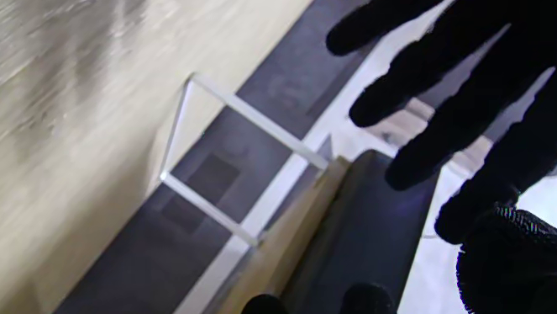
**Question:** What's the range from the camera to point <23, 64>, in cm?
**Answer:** 17.8cm

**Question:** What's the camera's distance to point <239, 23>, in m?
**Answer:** 0.463m

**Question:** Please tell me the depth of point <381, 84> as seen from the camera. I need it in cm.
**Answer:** 23.2cm

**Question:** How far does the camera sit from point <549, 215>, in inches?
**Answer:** 29.1in

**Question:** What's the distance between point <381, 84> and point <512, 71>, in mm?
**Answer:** 55mm

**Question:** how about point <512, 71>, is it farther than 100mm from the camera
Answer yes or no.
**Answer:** yes

